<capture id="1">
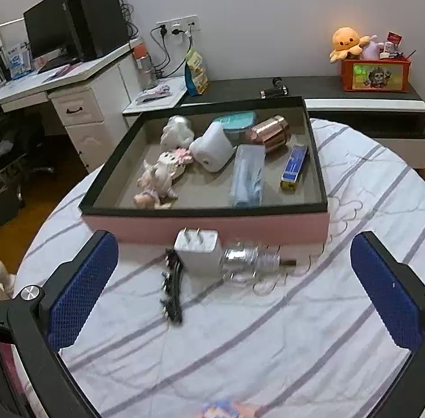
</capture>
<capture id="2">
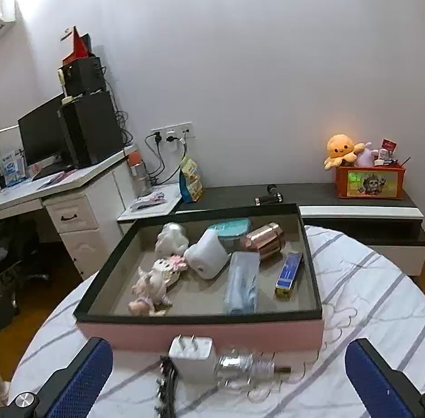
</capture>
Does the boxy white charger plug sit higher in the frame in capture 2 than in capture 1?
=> no
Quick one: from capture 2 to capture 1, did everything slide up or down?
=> up
